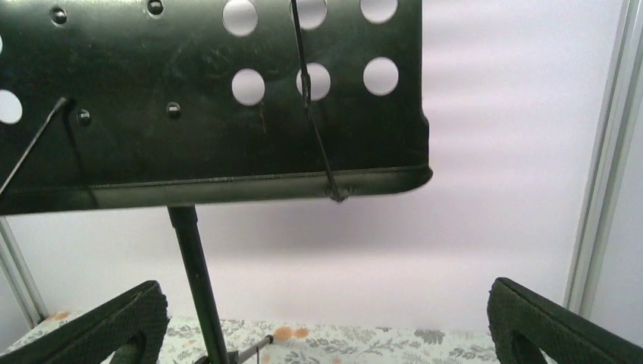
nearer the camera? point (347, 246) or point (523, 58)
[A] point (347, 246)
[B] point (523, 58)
B
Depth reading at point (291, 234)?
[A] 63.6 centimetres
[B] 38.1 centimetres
A
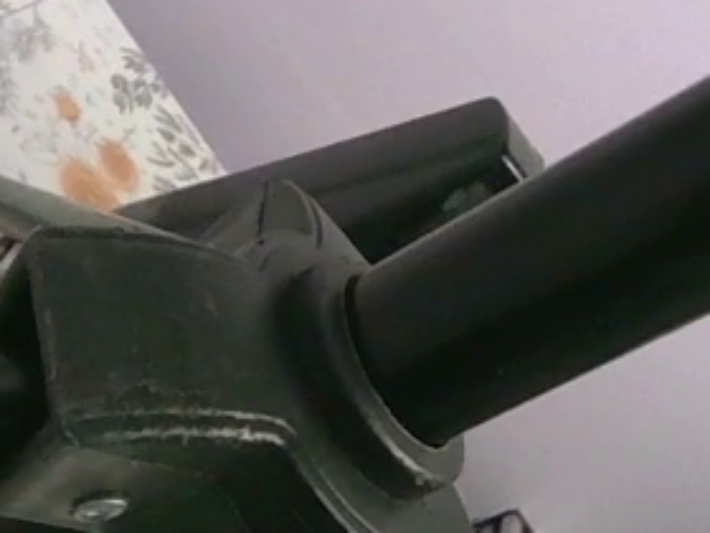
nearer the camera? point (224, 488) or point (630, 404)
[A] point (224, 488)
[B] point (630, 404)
A
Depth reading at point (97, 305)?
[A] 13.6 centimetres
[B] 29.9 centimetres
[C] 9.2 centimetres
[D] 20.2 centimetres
C
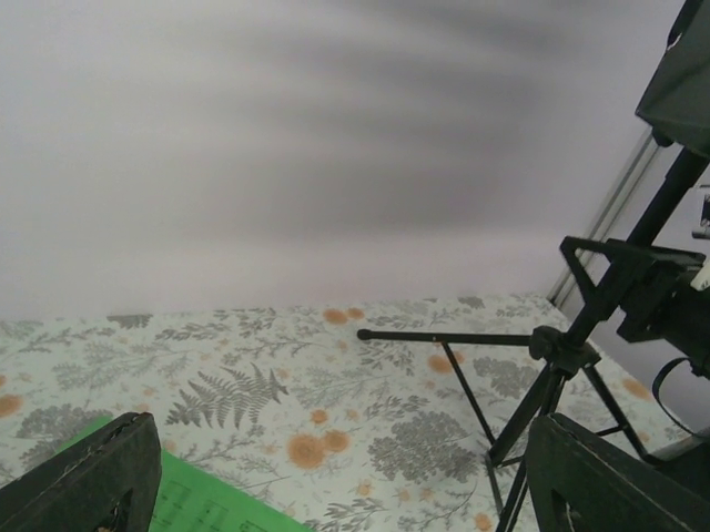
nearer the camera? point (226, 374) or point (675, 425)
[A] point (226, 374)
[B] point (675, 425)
A
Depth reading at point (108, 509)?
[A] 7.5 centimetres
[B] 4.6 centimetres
A
